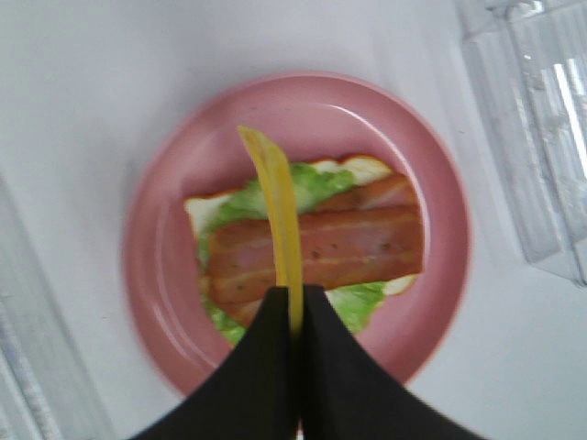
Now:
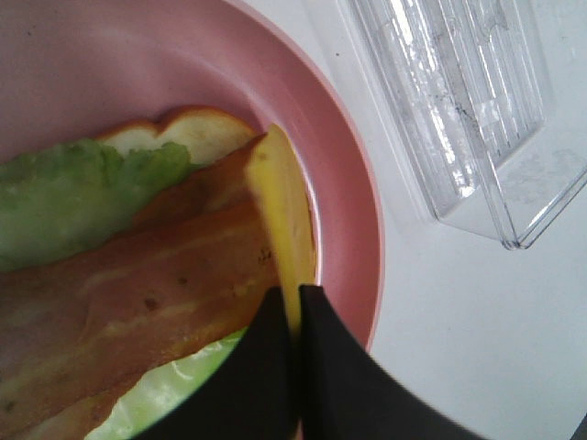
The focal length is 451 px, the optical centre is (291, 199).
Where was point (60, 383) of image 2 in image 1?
[271, 282]
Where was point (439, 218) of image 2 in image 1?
[530, 262]
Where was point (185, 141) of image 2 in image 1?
[353, 171]
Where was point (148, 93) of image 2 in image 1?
[336, 143]
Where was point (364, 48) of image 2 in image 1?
[481, 129]
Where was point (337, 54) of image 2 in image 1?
[462, 132]
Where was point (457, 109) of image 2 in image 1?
[542, 176]
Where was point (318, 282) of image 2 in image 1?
[422, 282]
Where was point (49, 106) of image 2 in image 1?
[286, 144]
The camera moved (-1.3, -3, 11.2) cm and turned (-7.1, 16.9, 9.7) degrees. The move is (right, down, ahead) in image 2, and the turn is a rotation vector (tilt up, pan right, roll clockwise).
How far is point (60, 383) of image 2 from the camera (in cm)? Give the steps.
Match in image 1: (271, 282)
Lens distortion: small
Corrected for the turn = (271, 282) rotated by (7.1, -16.9, -9.7) degrees = (144, 242)
Disparity in y = 242 - 383 = -141 px
Pixels from centre = 242 - 199 = 43 px
Depth = (focal length * move down - pixels from centre * move ahead) / disparity = (451 * (-3) - 43 * 11.2) / (-141) = (-1353 - 481.6) / (-141) = -1834.6 / (-141) = 13.0 cm
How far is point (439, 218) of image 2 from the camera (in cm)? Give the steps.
Match in image 1: (530, 262)
Lens distortion: small
Corrected for the turn = (530, 262) rotated by (7.1, -16.9, -9.7) degrees = (380, 176)
Disparity in x = 380 - 439 = -59 px
Pixels from centre = 380 - 291 = 89 px
Depth = (focal length * move right - pixels from centre * move ahead) / disparity = (451 * (-1.3) - 89 * 11.2) / (-59) = (-586.3 - 996.8) / (-59) = -1583.1 / (-59) = 26.8 cm
